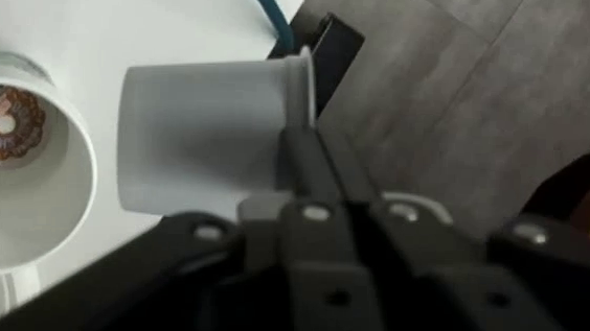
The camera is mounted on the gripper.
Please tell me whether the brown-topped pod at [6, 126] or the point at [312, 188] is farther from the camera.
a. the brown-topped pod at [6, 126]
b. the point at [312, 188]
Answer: a.
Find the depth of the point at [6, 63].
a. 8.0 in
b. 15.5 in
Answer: b.
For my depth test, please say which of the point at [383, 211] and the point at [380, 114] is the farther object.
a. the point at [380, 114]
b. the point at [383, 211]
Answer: a.
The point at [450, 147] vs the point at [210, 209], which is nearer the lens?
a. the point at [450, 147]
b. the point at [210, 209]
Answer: b.
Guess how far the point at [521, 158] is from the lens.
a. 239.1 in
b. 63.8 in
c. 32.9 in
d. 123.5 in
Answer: b.
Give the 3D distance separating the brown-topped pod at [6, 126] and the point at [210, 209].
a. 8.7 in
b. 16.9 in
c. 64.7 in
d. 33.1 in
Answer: a.
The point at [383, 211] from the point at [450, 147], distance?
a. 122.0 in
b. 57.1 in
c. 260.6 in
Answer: b.
